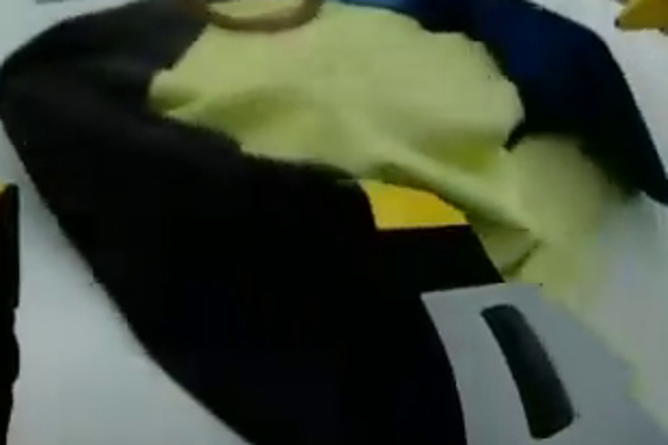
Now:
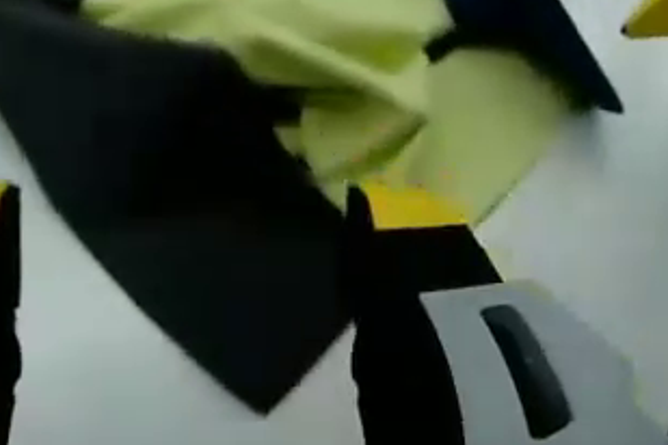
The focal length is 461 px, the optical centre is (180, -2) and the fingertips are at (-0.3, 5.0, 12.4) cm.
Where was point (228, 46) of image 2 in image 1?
[316, 147]
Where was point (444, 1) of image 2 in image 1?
[515, 88]
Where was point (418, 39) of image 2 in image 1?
[500, 136]
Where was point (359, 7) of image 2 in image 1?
[441, 98]
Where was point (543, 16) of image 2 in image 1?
[614, 108]
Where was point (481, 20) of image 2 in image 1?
[550, 109]
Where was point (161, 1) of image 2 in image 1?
[233, 85]
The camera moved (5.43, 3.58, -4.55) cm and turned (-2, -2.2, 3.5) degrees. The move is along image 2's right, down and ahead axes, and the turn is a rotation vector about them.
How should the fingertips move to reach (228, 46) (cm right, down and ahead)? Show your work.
Match in image 1: (316, 147)
Lens distortion: too large to triangulate
Estimated depth: about 21.6 cm
Right of the camera = (x - centre x) * depth / focal length = (228 - 180) * 21.6 / 461 = 2.2 cm
Down from the camera = (y - centre y) * depth / focal length = (46 - (-2)) * 21.6 / 461 = 2.2 cm
From the fingertips = (right, down, depth) - fingertips = (2.2, 2.2, 21.6) - (-0.3, 5.0, 12.4) = (2.5, -2.8, 9.2) cm
Between the fingers? no
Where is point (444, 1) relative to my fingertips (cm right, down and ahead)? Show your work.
Match in image 1: (515, 88)
Lens distortion: too large to triangulate
Estimated depth: about 28.9 cm
Right of the camera: about 18.7 cm
Down from the camera: about 0.2 cm
From the fingertips = (right, down, depth) - fingertips = (18.7, 0.2, 28.9) - (-0.3, 5.0, 12.4) = (19.0, -4.8, 16.5) cm
Between the fingers? no
